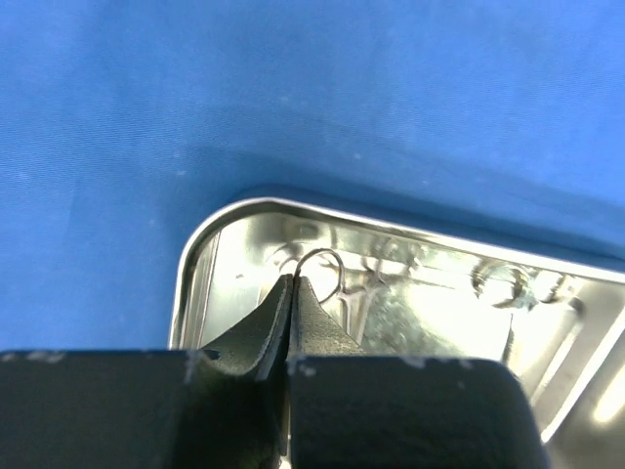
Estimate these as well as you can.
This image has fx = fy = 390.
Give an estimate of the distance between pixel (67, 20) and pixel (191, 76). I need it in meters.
0.044 metres.
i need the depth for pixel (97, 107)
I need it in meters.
0.141 metres.
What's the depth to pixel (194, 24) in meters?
0.133 metres.
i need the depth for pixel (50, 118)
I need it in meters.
0.141 metres.
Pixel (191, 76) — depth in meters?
0.140 metres.
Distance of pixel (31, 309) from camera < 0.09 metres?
No.
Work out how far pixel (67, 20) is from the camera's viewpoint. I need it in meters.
0.130 metres.
